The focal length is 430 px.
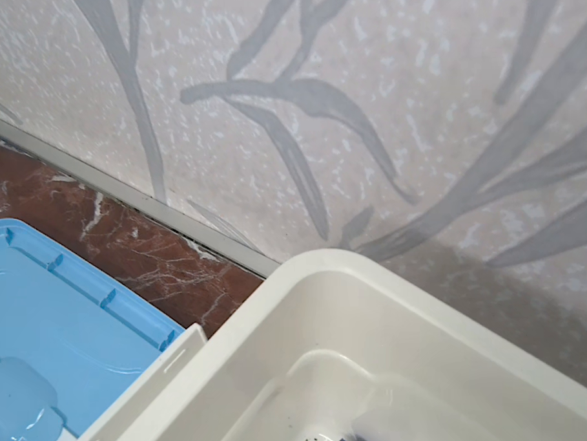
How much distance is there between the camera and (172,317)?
15.32 inches

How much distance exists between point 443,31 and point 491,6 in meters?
0.024

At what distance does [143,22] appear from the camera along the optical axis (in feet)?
1.186

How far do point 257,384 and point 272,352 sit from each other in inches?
0.70

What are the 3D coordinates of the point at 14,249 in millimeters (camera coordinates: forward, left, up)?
(430, 289, -28)

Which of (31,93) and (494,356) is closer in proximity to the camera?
(494,356)

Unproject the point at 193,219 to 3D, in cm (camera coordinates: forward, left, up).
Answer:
(48.6, 11.4, -0.1)

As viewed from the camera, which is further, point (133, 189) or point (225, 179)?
point (133, 189)

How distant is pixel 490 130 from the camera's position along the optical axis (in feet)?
0.894

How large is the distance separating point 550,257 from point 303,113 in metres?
0.190

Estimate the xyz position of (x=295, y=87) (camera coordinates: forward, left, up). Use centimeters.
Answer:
(32.4, 0.1, 8.5)

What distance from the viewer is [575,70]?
234 millimetres

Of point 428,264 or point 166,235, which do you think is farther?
point 166,235

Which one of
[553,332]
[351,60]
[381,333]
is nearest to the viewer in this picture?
[381,333]

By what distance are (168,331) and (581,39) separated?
332mm

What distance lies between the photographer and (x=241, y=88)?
35.0 cm

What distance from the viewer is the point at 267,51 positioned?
31.9cm

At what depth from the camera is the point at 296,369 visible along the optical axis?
25.3 centimetres

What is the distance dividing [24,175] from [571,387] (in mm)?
557

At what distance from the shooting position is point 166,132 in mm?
432

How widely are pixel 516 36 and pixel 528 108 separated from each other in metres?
0.036

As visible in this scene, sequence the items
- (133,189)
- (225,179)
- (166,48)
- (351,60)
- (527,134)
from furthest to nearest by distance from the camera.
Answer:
1. (133,189)
2. (225,179)
3. (166,48)
4. (351,60)
5. (527,134)

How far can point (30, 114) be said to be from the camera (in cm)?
55.5
